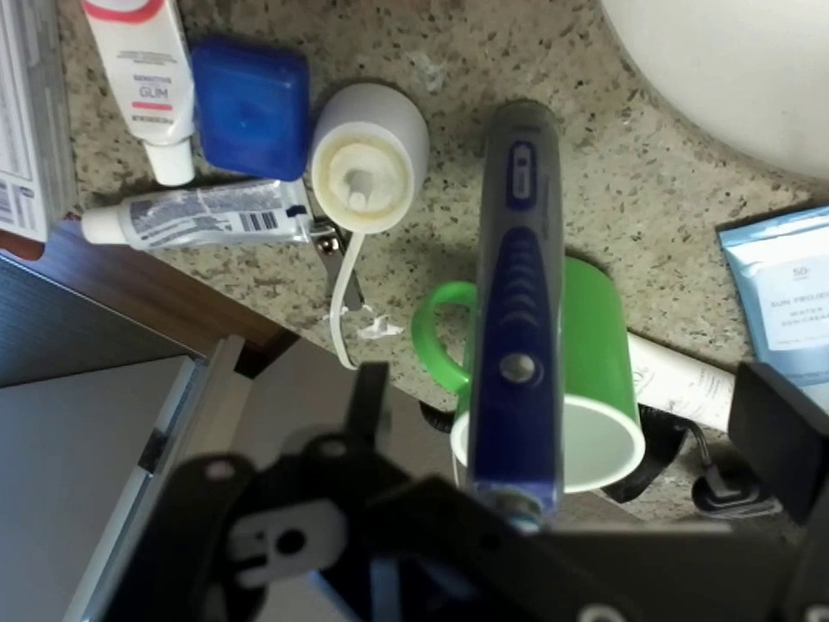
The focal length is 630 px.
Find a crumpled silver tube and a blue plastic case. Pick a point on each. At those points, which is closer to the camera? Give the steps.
Crumpled silver tube: at (206, 215), depth ≈ 28.4 cm
Blue plastic case: at (249, 113), depth ≈ 23.6 cm
Comparison: 23.6 < 28.4
Closer: blue plastic case
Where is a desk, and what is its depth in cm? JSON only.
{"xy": [642, 173], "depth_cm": 25.8}
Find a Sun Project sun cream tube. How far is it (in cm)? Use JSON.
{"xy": [801, 295], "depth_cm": 28.3}
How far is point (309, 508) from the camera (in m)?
0.112
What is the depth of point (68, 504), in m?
1.795
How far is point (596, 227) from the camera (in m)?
0.282
